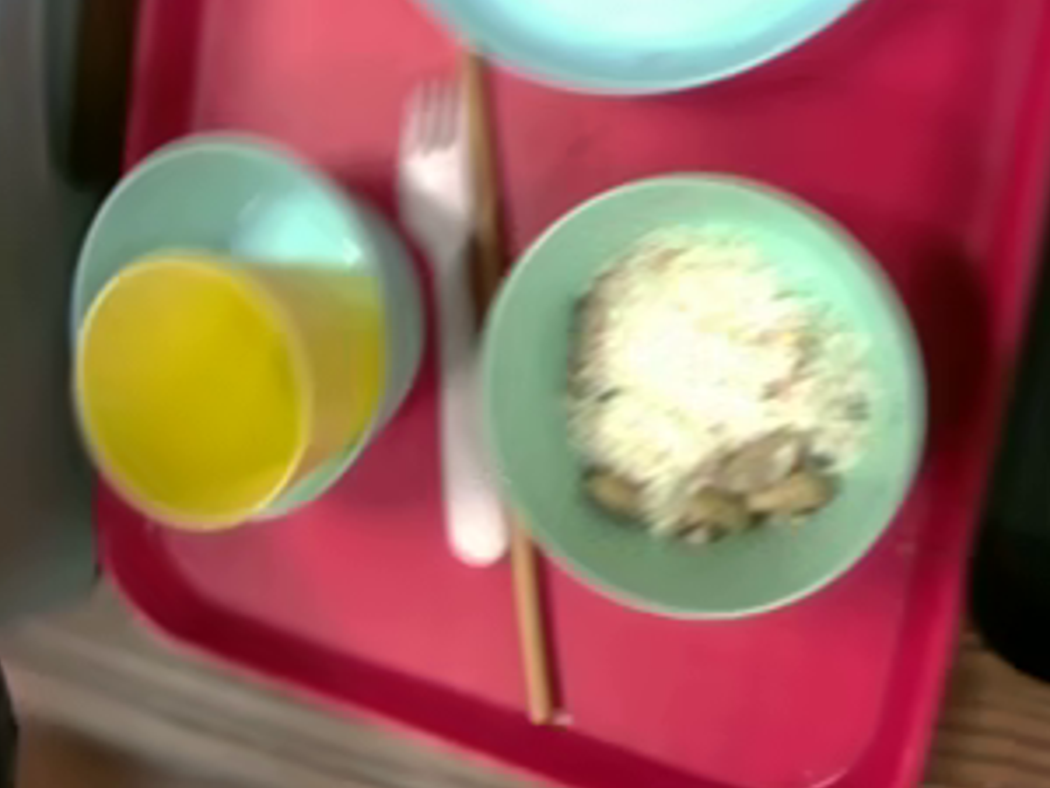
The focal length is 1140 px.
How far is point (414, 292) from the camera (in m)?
0.370
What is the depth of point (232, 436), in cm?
31.5
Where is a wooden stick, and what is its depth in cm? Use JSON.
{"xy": [533, 621], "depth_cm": 37.3}
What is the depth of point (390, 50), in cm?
37.8
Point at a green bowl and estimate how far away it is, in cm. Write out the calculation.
Position in the image: (733, 576)
Endpoints: (703, 176), (703, 618)
Apparent size = 618 - 176 = 442 px
Physical size ≈ 12.5 cm
Depth = focal length * physical size / apparent size = 1140 * 12.5 / 442 = 32.2 cm
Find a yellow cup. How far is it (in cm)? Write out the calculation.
Position in the image: (229, 348)
Endpoints: (75, 392), (379, 392)
Apparent size = 379 - 75 = 304 px
Physical size ≈ 8.6 cm
Depth = focal length * physical size / apparent size = 1140 * 8.6 / 304 = 32.2 cm
